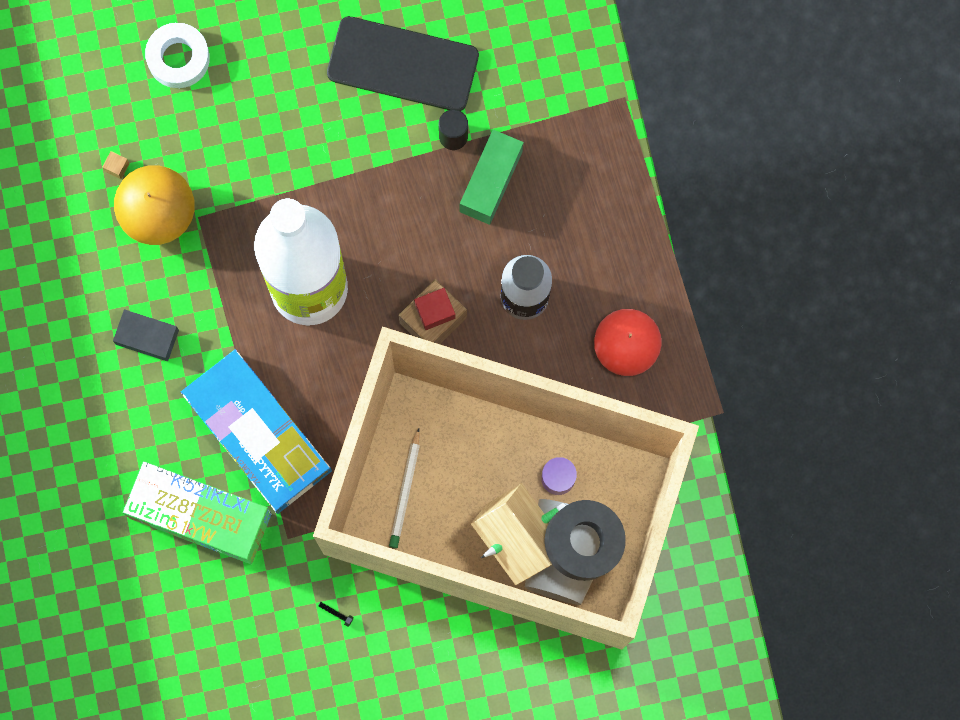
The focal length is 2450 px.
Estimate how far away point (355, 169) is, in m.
2.418
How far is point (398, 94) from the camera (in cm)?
242.4
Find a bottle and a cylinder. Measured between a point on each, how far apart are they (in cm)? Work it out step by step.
Bottle: pixel (526, 287), depth ≈ 228.4 cm
Cylinder: pixel (558, 476), depth ≈ 233.2 cm
Difference across the image ≈ 18.2 cm
Depth difference = 233.2 - 228.4 = 4.8 cm
Distance = √(difference across the image² + depth difference²) = √(18.2² + 4.8²) = 18.8 cm
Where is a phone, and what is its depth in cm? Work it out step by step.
Pixel: (402, 63)
Opposite edges: (333, 47), (472, 80)
Span in pixels = √((472 - 333)² + (80 - 47)²) = 143 px
Real span ≈ 14.2 cm
Distance = focal length × real span / span in pixels = 2450 × 14.2 / 143 = 243.3 cm
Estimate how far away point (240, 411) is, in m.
2.347
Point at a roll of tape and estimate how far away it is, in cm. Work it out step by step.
Pixel: (605, 532)
Opposite edges: (556, 568), (613, 512)
Span in pixels = √((613 - 556)² + (568 - 512)²) = 80 px
Real span ≈ 7.5 cm
Distance = focal length × real span / span in pixels = 2450 × 7.5 / 80 = 229.7 cm
